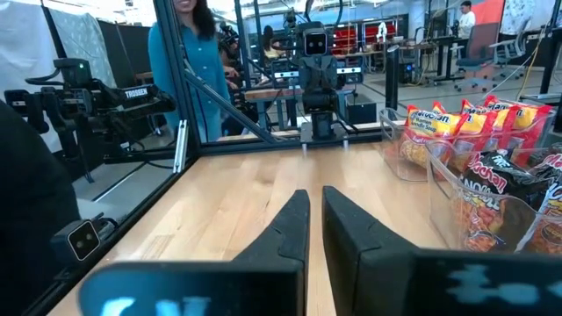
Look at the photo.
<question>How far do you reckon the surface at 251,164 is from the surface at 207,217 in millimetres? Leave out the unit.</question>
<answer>236</answer>
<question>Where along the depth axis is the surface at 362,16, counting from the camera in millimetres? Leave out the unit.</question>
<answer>4272</answer>
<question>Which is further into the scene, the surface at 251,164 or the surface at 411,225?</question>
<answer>surface at 251,164</answer>
